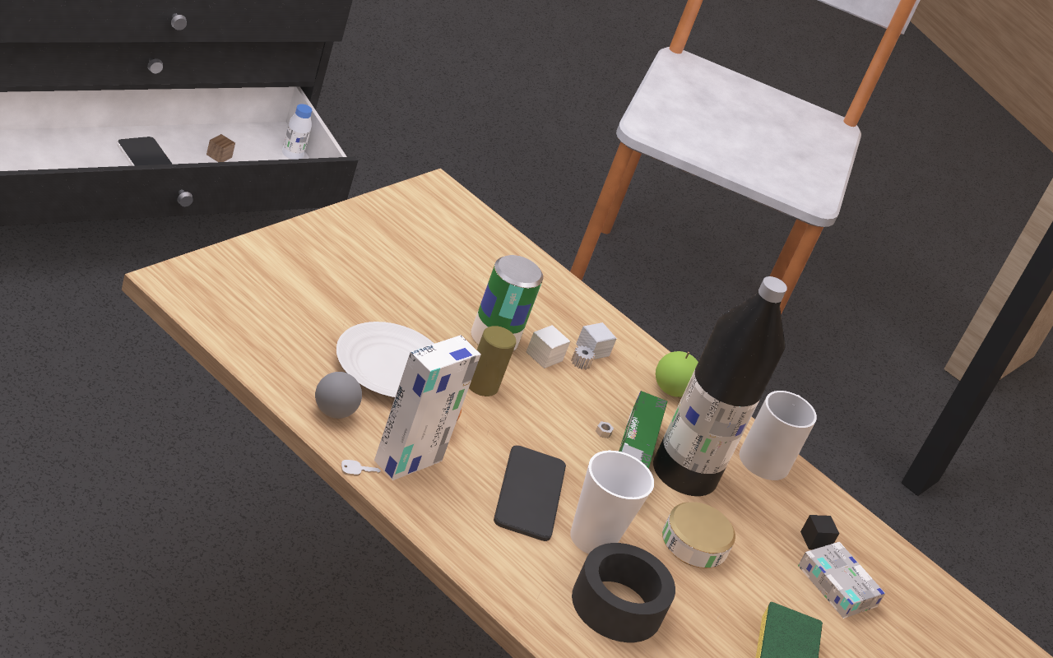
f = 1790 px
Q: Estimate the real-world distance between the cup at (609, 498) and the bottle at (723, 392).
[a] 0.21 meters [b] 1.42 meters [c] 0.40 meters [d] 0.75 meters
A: [a]
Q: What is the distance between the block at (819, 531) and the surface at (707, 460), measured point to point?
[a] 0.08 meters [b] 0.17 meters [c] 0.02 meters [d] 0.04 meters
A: [b]
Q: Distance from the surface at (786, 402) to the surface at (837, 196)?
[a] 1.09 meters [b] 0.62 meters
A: [a]
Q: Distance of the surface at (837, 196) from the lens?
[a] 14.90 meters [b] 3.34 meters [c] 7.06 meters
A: [b]
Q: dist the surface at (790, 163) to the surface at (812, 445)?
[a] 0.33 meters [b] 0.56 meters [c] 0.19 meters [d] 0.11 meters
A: [b]
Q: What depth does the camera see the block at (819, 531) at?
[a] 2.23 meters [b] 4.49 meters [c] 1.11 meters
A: [a]
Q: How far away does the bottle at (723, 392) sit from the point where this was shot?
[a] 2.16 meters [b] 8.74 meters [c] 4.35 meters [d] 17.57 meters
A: [a]
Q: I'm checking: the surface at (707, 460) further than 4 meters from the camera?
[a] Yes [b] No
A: [b]
